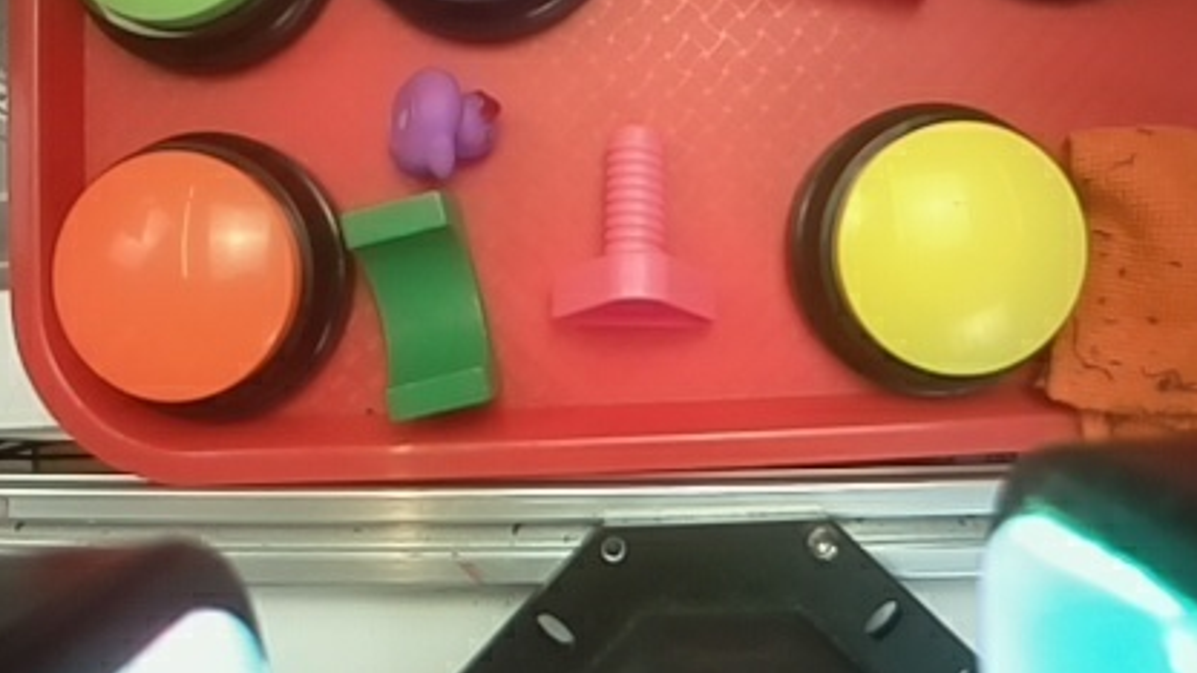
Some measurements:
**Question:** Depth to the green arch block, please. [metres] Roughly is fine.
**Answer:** 0.28

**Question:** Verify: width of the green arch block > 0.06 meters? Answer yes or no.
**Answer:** no

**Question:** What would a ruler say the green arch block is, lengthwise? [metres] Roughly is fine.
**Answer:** 0.06

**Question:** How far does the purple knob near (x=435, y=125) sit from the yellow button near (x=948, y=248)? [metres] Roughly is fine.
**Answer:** 0.15

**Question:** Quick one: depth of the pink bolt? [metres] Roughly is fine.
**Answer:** 0.28

